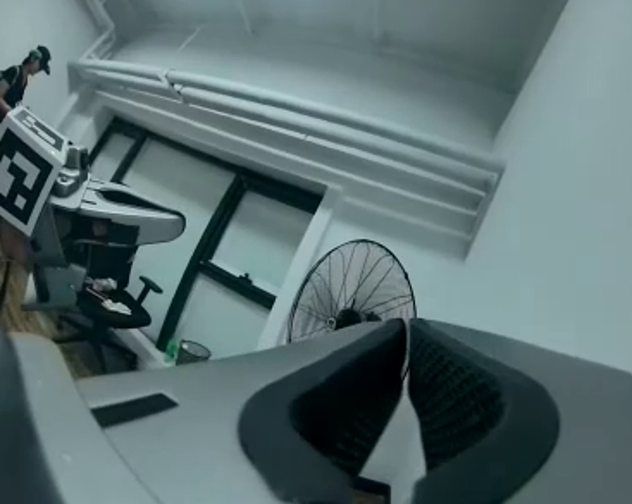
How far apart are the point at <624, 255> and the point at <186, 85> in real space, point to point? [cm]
About 252.9 centimeters apart.
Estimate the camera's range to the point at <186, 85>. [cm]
About 179.7 centimeters.
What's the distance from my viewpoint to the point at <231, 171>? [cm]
242.9 centimeters, roughly.
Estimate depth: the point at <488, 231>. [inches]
The point at <488, 231> sits about 44.0 inches away.
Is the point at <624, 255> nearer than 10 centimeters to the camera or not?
No
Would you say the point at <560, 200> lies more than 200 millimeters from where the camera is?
Yes
